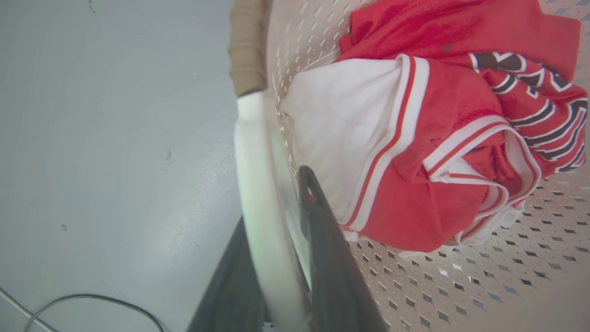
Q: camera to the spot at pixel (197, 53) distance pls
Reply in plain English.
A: Along the camera's viewing axis, the spot at pixel (197, 53) is 38.6 cm out.
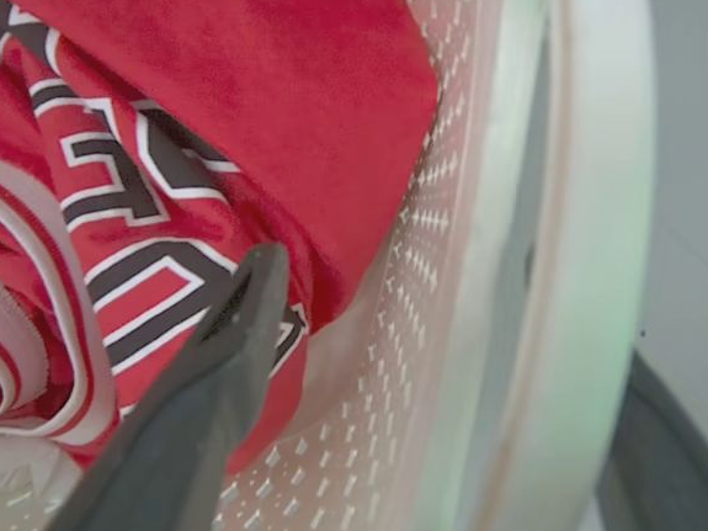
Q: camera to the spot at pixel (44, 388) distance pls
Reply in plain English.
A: Along the camera's viewing axis, the spot at pixel (44, 388) is 22.0 cm out.
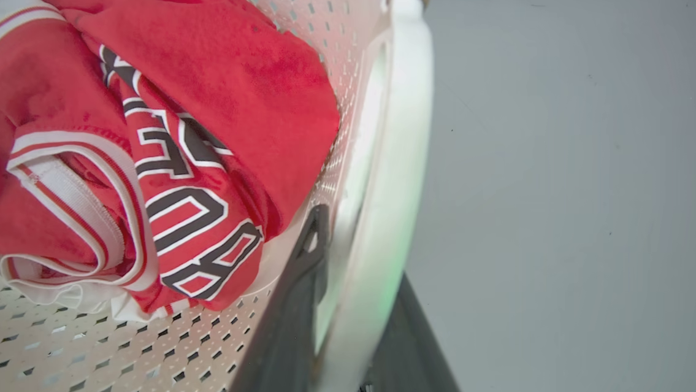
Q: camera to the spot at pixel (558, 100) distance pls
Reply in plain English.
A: Along the camera's viewing axis, the spot at pixel (558, 100) is 40.8 cm out.
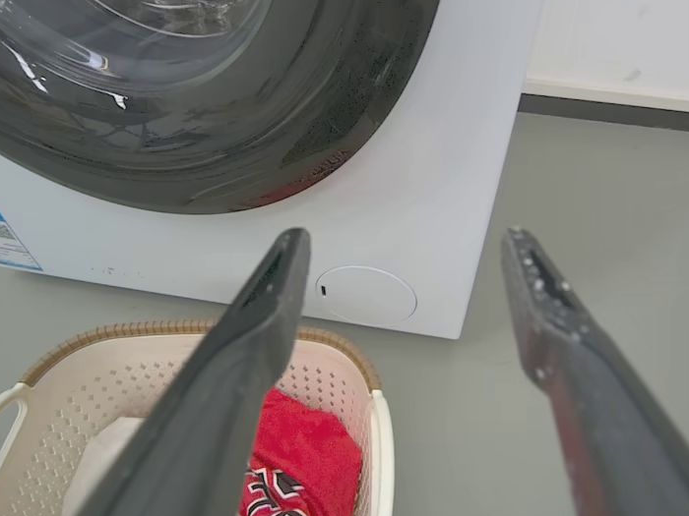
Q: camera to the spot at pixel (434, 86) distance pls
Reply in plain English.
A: Along the camera's viewing axis, the spot at pixel (434, 86) is 33.8 cm out.
